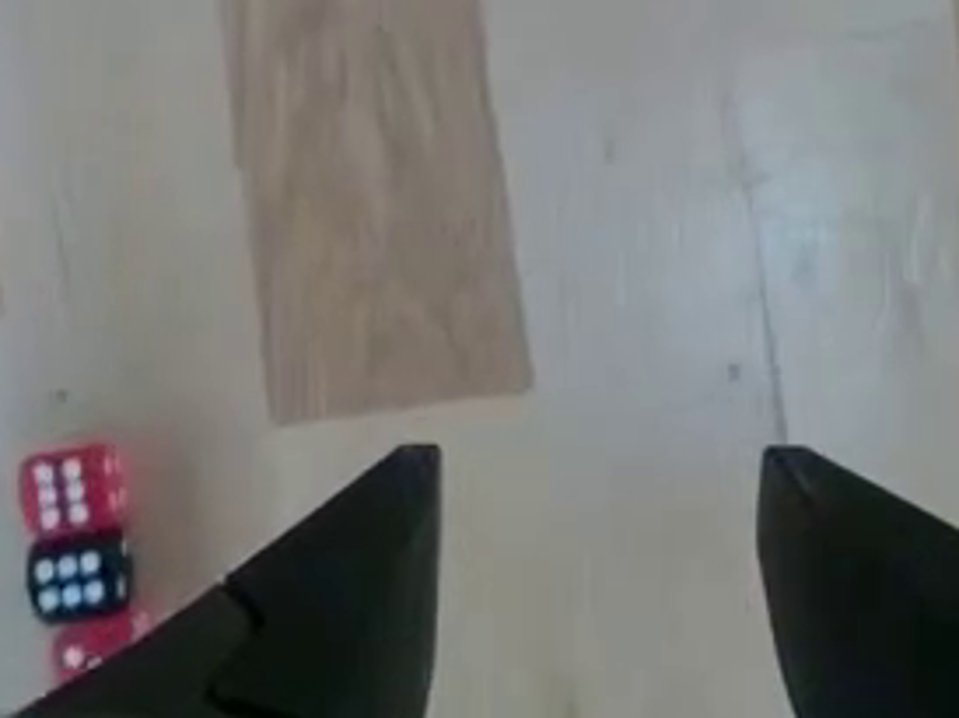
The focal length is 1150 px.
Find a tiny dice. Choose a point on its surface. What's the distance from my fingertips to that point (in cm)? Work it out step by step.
Where the fingertips would meet: at (616, 494), depth ≈ 10.9 cm
Tiny dice: at (68, 478), depth ≈ 18.4 cm
Forward = object depth - fingertip depth = 18.4 - 10.9 = 7.5 cm
Right of the fingertips ≈ -8.1 cm
Down from the fingertips ≈ 1.0 cm
Straight-line distance = √(forward² + right² + down²) = √(7.5² + (-8.1)² + 1.0²) = 11.1 cm
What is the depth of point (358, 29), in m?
0.206
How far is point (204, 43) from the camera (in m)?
0.204
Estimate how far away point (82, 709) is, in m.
0.059
